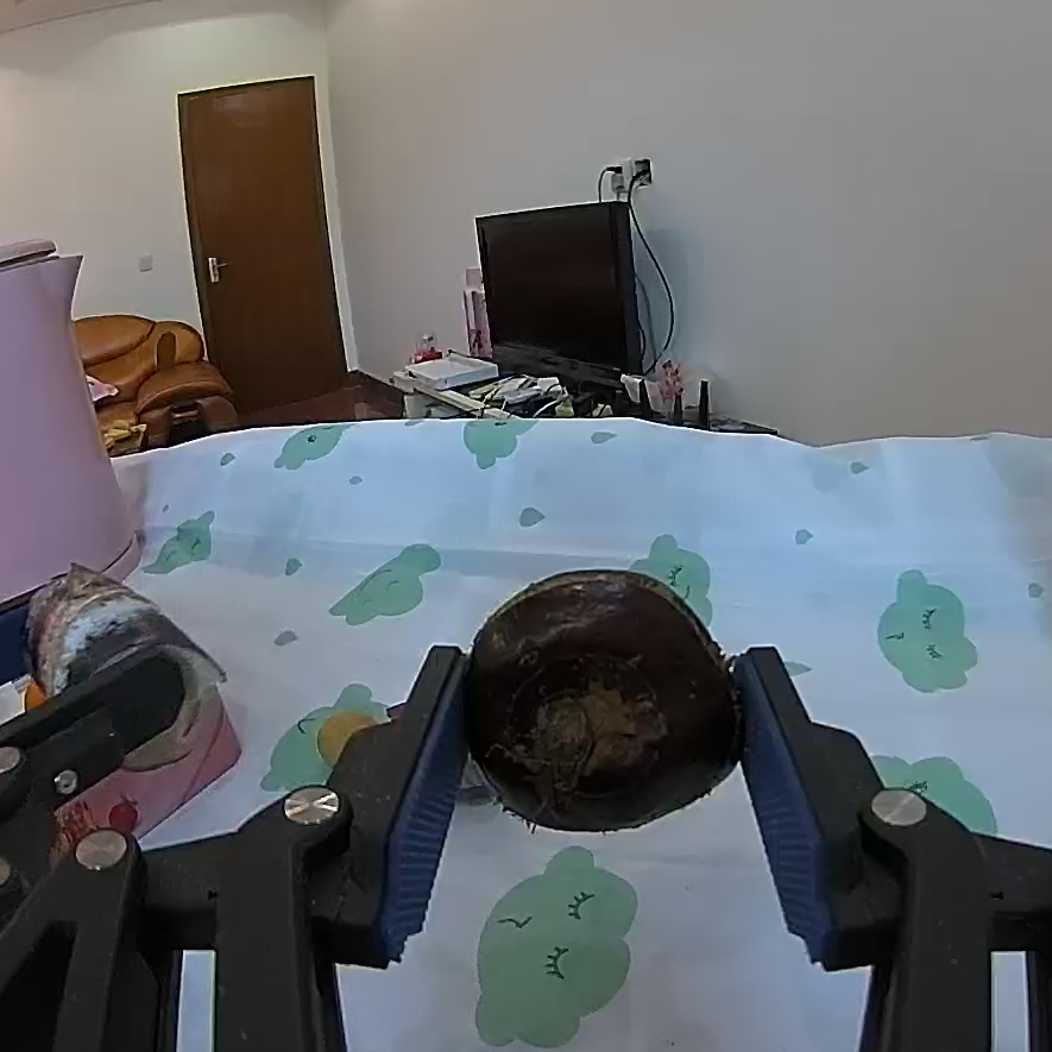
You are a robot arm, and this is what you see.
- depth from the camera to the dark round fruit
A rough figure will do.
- roughly 11 centimetres
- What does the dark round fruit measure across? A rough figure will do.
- roughly 4 centimetres
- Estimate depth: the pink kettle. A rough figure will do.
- roughly 34 centimetres
